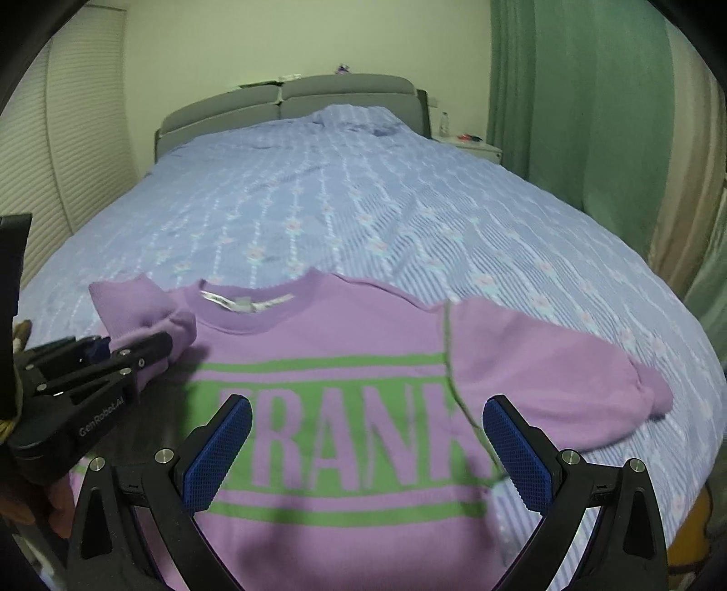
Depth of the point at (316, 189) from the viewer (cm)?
46.1 centimetres
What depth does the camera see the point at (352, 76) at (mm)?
1265 millimetres
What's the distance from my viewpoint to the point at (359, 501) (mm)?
137 millimetres
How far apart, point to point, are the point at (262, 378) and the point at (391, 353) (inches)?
3.9 inches
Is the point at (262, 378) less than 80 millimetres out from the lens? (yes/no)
no
